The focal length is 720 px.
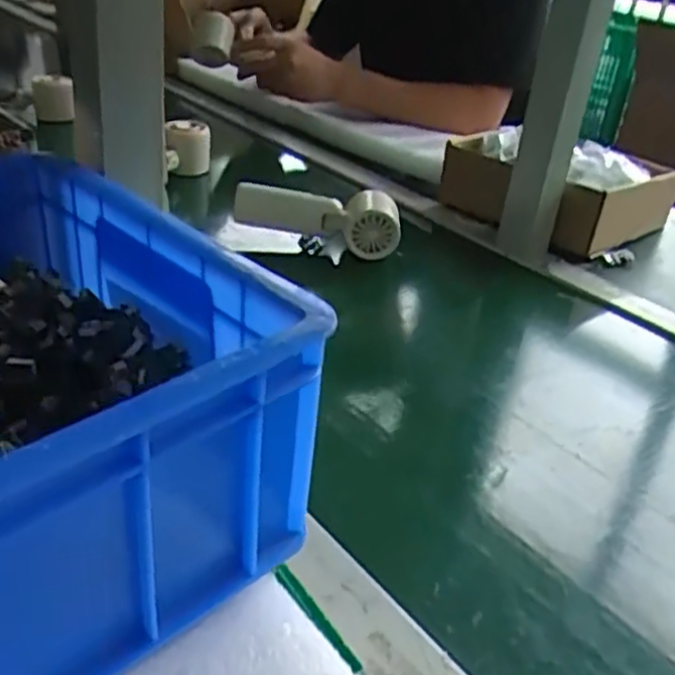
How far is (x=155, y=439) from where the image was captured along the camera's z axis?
24.9 cm

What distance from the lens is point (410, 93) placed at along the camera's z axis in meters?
1.221

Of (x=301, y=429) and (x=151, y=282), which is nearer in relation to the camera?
(x=301, y=429)

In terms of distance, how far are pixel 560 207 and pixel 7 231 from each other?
1.772 feet

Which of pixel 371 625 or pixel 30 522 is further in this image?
pixel 371 625

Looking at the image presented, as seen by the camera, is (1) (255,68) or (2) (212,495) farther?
(1) (255,68)

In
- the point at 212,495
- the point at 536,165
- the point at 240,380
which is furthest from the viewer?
the point at 536,165

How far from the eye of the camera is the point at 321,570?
372 millimetres

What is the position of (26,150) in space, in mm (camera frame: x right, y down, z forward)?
(-192, -115, 438)

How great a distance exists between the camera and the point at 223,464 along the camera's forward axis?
0.311 metres

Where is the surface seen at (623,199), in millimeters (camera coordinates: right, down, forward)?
(302, -145, 766)

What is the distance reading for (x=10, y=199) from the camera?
0.422 meters

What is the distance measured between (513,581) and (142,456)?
0.781 ft

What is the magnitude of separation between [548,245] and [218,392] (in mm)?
596

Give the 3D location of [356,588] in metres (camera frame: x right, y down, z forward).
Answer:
(0.009, 0.126, 0.366)

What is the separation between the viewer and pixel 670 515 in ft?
5.145

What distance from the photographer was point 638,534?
5.232 ft

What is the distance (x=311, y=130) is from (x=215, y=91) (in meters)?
0.175

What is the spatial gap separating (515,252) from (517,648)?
48.2cm

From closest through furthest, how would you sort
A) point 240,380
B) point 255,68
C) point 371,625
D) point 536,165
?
point 240,380, point 371,625, point 536,165, point 255,68

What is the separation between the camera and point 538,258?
30.41 inches

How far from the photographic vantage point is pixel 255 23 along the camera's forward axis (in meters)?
0.987

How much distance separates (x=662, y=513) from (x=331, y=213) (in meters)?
1.219
